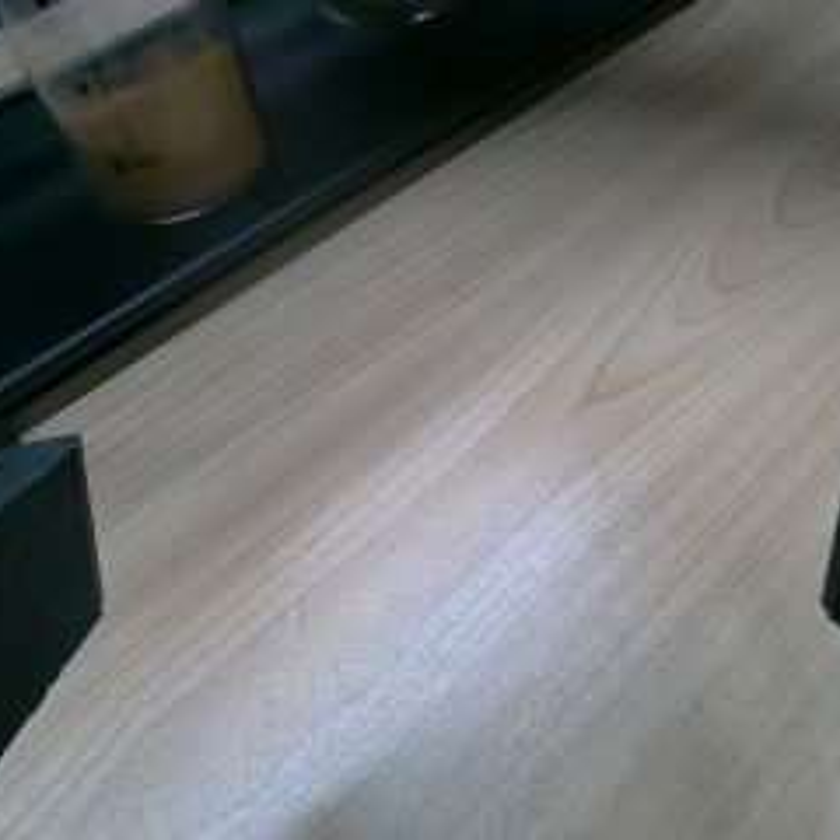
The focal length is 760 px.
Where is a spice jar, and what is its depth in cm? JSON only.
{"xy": [155, 106], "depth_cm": 17.2}
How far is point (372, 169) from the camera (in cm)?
19.5
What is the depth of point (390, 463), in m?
0.14
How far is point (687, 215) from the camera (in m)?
0.17
